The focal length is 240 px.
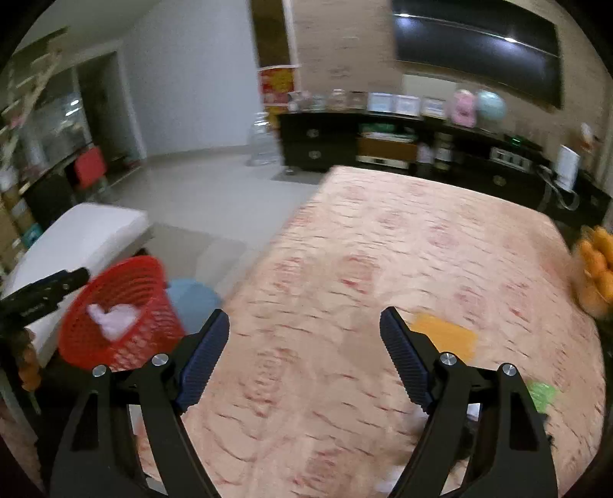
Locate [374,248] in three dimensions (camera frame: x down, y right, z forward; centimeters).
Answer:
(-0.6, 11.0, 35.8)

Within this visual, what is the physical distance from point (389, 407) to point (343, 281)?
6.89 inches

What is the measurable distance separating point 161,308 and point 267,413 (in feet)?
0.555

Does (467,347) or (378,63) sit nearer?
(467,347)

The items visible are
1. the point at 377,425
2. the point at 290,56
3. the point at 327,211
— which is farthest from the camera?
the point at 290,56

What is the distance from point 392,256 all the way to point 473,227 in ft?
0.678

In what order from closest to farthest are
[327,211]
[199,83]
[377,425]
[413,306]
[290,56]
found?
[377,425] < [413,306] < [327,211] < [290,56] < [199,83]

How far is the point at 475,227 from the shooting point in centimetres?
37.4

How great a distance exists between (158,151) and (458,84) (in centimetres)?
348.6

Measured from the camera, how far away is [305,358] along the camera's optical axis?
0.779 ft

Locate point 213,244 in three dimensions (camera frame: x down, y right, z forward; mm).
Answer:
(-40, -434, 1081)

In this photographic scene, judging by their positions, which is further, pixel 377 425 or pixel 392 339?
pixel 377 425

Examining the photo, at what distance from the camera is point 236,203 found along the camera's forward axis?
1358mm

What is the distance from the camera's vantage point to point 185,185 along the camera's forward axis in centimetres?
175.1

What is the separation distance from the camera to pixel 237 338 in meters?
0.262

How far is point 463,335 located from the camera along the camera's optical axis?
20.6 cm

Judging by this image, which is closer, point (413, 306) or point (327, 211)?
point (413, 306)

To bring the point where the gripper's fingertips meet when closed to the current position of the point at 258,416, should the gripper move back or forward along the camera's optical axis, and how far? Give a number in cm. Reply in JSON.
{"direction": "forward", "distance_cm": 6.0}

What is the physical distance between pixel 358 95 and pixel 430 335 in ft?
4.411

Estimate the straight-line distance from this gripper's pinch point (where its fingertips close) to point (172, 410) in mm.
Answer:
90

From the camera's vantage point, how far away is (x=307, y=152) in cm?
138.6

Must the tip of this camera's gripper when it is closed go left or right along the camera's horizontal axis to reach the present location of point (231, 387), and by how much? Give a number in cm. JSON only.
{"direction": "left", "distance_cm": 7.8}

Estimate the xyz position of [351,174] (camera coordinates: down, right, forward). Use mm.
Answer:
(-198, 121, 571)

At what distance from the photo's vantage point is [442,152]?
1162 mm

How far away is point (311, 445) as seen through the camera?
164 mm

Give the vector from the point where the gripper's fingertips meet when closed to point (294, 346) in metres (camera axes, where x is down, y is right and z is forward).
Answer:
(0.068, -0.013, 0.120)

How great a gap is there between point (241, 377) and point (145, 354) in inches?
4.65
